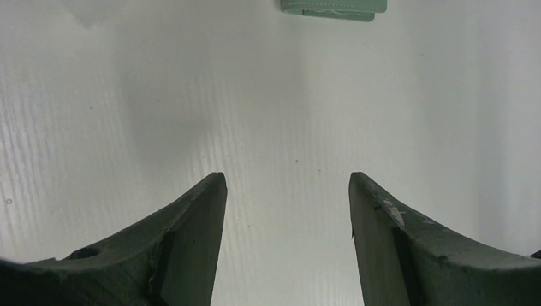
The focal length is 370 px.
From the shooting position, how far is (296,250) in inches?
10.65

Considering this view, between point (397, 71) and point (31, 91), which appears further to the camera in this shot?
point (397, 71)

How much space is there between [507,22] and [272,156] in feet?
0.859

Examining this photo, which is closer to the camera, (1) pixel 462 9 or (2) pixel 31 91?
(2) pixel 31 91

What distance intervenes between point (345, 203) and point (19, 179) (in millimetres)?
205

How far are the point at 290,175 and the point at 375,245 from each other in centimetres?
15.5

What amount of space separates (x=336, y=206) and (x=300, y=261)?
0.158ft

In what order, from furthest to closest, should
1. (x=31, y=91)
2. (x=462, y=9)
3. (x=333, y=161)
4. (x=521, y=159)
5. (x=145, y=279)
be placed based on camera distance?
(x=521, y=159), (x=462, y=9), (x=333, y=161), (x=31, y=91), (x=145, y=279)

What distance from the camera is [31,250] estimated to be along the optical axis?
20.0 cm

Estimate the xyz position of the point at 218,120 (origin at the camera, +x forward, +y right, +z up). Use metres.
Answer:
(0.229, -0.031, 0.020)

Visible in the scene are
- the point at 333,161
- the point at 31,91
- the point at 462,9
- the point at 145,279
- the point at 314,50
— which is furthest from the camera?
the point at 462,9

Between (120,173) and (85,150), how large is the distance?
0.072 ft

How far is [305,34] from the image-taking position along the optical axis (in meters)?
0.243

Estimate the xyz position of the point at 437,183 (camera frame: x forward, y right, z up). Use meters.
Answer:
(0.321, 0.149, -0.027)

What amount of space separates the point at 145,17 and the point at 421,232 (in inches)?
7.11

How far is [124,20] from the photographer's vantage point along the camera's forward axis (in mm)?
198

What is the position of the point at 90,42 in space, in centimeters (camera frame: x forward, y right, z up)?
(19.3, -9.3, 5.7)

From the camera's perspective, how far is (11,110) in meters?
0.185

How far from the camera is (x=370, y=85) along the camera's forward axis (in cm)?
27.2

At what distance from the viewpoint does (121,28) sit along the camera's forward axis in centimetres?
19.8

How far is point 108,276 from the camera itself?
0.056 m

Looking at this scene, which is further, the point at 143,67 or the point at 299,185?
the point at 299,185

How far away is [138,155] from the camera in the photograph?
213 mm
